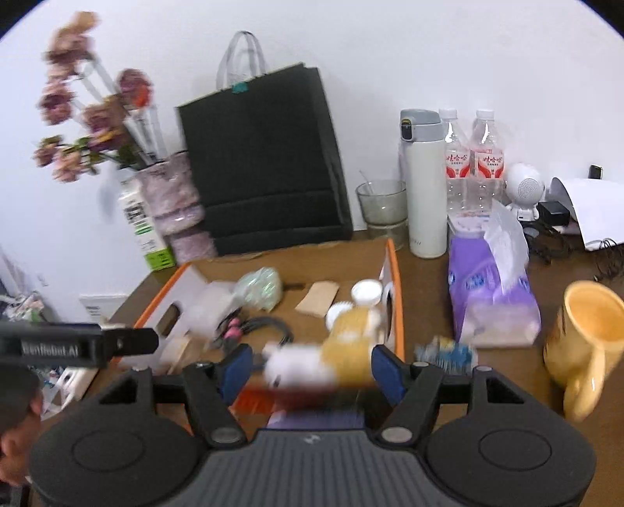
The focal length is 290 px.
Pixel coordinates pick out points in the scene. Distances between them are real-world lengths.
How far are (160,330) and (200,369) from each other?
0.33 meters

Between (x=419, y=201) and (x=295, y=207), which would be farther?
(x=295, y=207)

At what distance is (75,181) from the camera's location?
65.3 centimetres

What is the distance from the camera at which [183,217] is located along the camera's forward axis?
1.699 feet

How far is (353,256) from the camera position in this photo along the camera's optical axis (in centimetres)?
40.3

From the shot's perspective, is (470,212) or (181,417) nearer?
(181,417)

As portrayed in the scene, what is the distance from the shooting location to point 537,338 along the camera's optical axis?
0.27 m

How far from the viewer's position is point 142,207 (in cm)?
54.3

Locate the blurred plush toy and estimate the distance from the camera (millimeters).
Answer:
[335, 351], 261 millimeters

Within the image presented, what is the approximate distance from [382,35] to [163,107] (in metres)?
0.46

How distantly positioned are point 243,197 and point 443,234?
33.8cm

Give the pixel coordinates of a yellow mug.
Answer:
[585,335]

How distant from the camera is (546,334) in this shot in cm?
26.4

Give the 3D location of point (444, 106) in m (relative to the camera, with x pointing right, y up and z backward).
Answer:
(0.227, 0.305, -0.404)

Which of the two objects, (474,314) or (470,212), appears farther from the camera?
(470,212)

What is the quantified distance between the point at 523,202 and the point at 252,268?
19.30 inches

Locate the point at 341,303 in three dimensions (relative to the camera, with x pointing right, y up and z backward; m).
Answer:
(0.036, -0.029, -0.375)

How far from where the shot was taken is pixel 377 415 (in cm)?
22.5

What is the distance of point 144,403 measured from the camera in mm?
63
